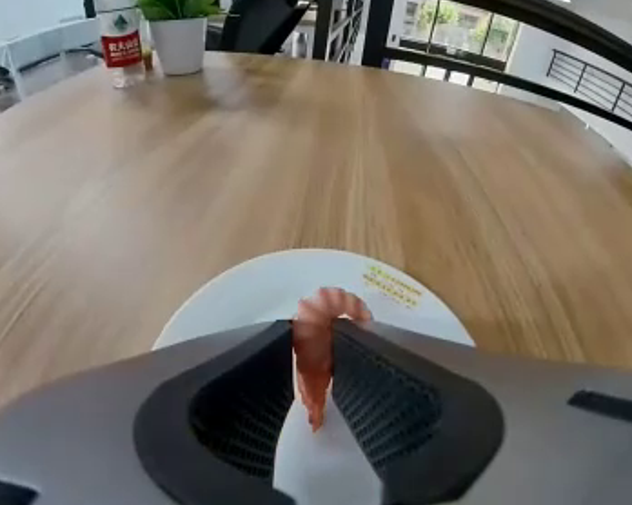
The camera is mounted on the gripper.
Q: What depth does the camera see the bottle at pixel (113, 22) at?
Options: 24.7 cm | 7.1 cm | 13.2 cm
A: 24.7 cm
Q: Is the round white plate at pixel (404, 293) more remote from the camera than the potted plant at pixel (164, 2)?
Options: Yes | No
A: No
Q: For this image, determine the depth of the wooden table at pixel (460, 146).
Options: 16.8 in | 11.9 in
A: 11.9 in
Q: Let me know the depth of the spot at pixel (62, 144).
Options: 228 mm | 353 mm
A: 228 mm
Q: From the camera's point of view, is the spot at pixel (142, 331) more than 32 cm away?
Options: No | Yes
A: No
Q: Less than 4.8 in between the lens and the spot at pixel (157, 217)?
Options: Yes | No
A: No
